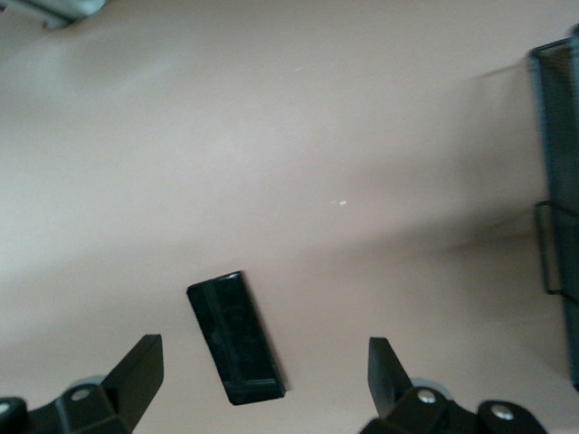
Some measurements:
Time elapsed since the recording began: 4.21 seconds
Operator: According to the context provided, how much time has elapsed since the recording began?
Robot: 4.21 seconds
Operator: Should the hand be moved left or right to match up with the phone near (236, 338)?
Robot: left
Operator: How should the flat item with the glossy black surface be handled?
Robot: Gently, by its side edges
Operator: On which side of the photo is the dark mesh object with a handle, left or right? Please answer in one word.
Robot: Right
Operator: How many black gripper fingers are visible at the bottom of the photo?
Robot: Two gripper fingers
